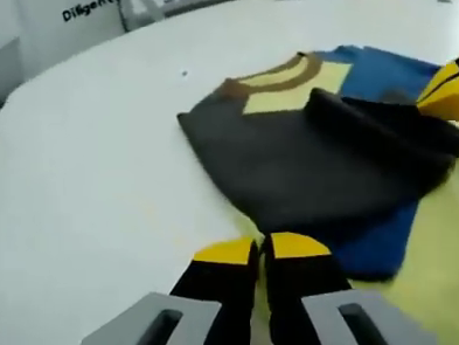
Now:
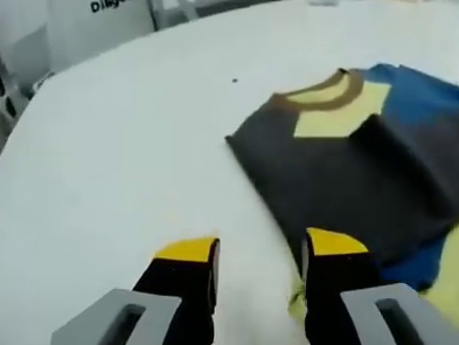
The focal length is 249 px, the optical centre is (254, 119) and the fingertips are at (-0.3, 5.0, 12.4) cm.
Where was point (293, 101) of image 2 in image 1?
[245, 84]
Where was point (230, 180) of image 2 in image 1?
[181, 159]
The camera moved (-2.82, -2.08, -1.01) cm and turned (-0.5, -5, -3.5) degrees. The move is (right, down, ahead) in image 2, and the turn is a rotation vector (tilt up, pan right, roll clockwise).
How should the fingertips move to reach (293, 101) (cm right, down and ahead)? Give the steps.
Match in image 1: (245, 84)
Lens distortion: small
With the camera's turn undone = (245, 84) rotated by (0.5, 5, 3.5) degrees = (269, 82)
Disparity in x = 269 - 293 = -24 px
Pixels from centre = 269 - 254 = 15 px
Depth = (focal length × move right - pixels from centre × move ahead) / disparity = (249 × (-2.82) - 15 × (-1.01)) / (-24) = (-702.18 - (-15.15)) / (-24) = -687.03 / (-24) = 28.6 cm
Right of the camera = (x - centre x) × depth / focal length = (293 - 254) × 28.6 / 249 = 4.5 cm
Down from the camera = (y - centre y) × depth / focal length = (101 - 119) × 28.6 / 249 = -2.1 cm
From the fingertips = (right, down, depth) - fingertips = (4.5, -2.1, 28.6) - (-0.3, 5.0, 12.4) = (4.8, -7.1, 16.2) cm
Between the fingers? no
